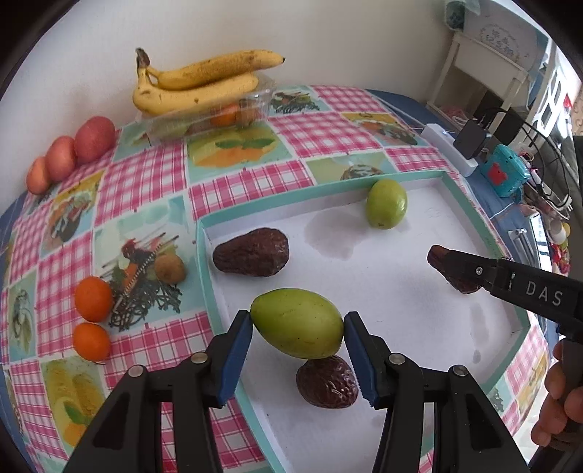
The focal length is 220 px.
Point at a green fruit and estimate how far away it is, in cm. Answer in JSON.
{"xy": [300, 322], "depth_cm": 10.0}
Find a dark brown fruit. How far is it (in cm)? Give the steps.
Location: (259, 251)
Edge pixels: (250, 231), (250, 275)
Size in the image = 275 − 231 = 44 px
Actual size ≈ 3.1 cm
Distance from the camera = focal length × actual size ÷ size in the image = 220 × 3.1 ÷ 44 = 15.5 cm
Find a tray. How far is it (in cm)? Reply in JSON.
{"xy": [377, 273], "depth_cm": 18.4}
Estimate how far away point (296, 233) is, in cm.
19.3
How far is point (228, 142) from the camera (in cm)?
24.3
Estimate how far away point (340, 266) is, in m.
0.18
